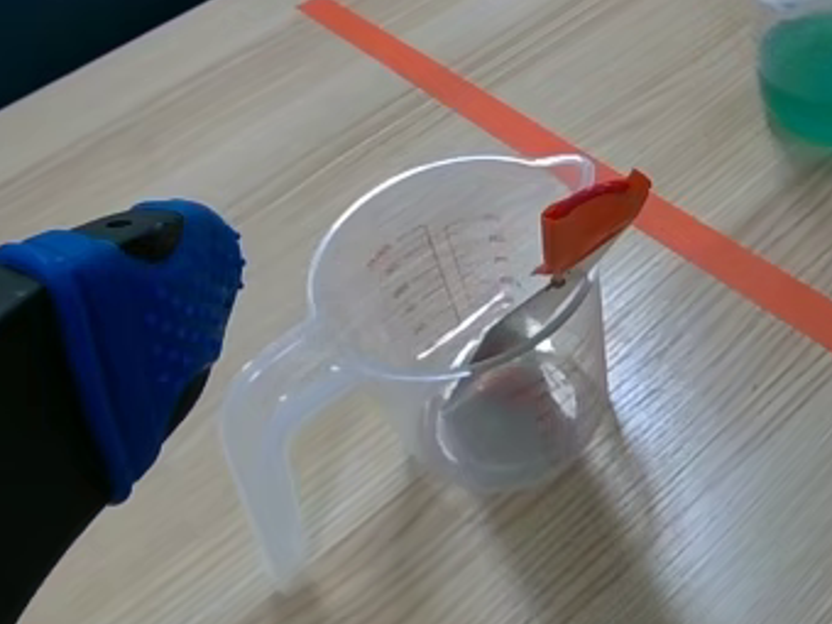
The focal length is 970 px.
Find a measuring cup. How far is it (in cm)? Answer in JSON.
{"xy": [429, 258], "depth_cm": 34.3}
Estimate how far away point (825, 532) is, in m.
0.302
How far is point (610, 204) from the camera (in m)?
0.178
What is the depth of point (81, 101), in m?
0.566
